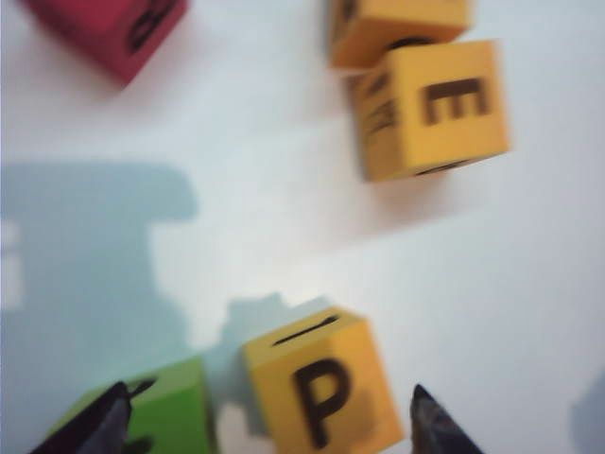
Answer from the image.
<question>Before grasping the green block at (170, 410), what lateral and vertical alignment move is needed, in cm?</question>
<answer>Left 4.1 cm and down 5.3 cm.</answer>
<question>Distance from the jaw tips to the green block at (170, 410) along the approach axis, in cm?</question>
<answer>3.8 cm.</answer>
